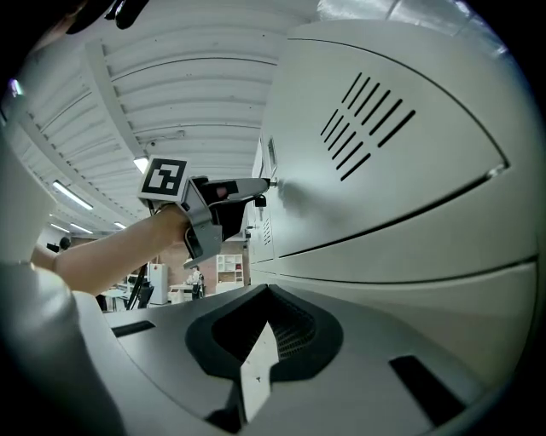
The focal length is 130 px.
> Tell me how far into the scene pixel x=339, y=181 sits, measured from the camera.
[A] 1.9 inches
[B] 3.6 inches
B
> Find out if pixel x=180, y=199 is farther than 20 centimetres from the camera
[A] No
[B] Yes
A
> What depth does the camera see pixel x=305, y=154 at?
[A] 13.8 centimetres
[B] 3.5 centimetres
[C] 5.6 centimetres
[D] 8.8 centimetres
A
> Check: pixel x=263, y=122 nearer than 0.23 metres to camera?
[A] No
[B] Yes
A
